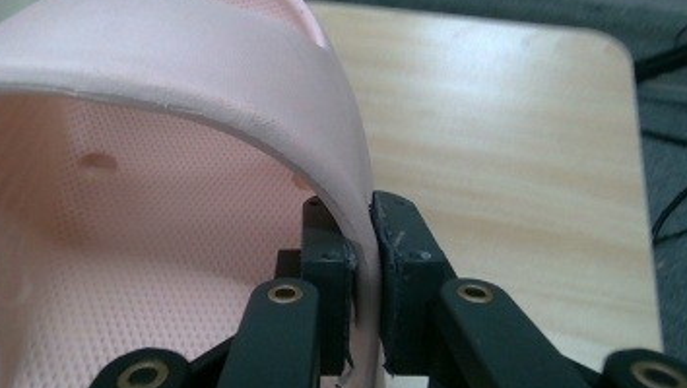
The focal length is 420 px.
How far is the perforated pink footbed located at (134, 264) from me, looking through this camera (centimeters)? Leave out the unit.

14.0

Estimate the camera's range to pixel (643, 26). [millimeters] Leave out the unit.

1200

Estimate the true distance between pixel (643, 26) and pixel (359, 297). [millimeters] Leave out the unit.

1459

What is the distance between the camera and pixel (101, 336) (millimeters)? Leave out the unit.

120

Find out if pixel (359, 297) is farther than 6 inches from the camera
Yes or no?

No.

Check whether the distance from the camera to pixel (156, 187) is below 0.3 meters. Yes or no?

Yes.

